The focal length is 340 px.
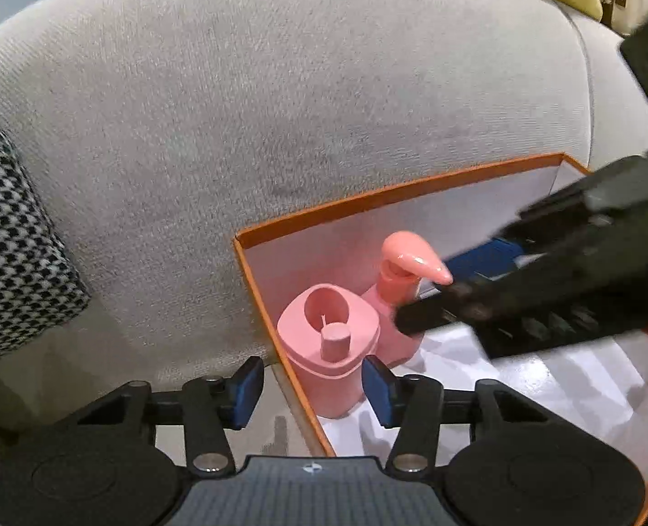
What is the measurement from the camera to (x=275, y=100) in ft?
0.56

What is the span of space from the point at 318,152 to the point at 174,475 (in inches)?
6.98

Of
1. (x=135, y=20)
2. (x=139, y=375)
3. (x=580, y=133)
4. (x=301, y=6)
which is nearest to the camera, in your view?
(x=135, y=20)

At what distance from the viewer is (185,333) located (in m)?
0.20

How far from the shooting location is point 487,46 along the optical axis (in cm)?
20.3

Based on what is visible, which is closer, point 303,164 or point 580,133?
point 303,164

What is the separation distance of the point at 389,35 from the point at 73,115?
0.633ft

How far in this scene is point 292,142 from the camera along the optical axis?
7.20 inches

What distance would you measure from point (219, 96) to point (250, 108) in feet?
0.06

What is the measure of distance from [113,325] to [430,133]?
24.7 centimetres

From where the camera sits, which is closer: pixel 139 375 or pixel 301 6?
pixel 301 6

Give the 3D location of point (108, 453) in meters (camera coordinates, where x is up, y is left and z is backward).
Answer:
(-0.039, 0.044, -0.051)

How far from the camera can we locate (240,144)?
0.567 ft

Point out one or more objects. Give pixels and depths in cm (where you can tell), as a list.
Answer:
- grey sofa cushion (265,93): 16.7 cm
- orange-rimmed box (383,195)
- squat pink container (326,343)
- pink pump bottle (390,305)

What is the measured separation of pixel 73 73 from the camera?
122 millimetres

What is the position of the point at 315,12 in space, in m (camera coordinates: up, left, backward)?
(0.147, 0.004, -0.157)

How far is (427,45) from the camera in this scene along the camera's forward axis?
188 millimetres

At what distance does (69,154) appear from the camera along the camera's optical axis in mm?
138
